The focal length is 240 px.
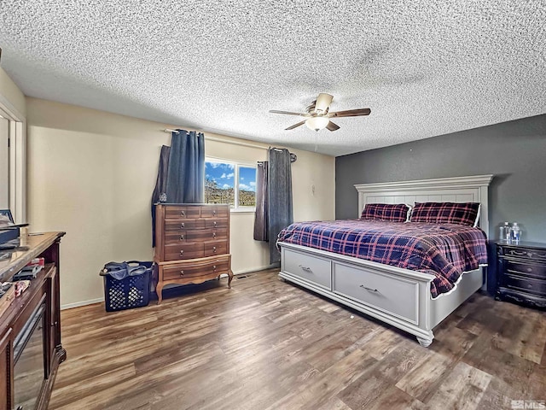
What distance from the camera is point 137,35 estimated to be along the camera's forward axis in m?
1.53

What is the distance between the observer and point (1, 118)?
216 centimetres

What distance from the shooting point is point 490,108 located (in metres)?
2.68

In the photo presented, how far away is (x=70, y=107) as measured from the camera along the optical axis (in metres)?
2.61

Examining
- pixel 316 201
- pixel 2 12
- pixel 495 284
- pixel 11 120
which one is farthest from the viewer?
pixel 316 201

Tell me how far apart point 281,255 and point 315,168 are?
7.10 feet

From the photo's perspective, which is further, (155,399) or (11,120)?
(11,120)

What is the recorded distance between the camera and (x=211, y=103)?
2.56 meters

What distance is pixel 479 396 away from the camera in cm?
142

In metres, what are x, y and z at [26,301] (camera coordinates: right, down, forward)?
(-1.04, 0.40, 1.01)

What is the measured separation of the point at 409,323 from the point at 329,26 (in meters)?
2.33

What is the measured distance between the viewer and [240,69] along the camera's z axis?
191cm

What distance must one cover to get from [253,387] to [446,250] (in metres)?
1.97

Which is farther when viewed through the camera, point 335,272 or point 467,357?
point 335,272

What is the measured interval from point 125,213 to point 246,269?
196 centimetres

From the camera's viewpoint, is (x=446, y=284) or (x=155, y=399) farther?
(x=446, y=284)

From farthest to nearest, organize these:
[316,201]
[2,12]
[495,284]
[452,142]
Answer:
[316,201], [452,142], [495,284], [2,12]

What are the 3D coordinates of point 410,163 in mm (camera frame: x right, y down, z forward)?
(2347, -705, 4090)

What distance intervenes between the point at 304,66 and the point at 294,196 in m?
2.91

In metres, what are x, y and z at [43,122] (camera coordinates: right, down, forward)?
(-2.36, -0.85, 2.48)

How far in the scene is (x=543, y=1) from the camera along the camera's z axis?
1254mm

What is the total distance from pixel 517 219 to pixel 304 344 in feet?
10.4

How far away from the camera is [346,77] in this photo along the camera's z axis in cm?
201
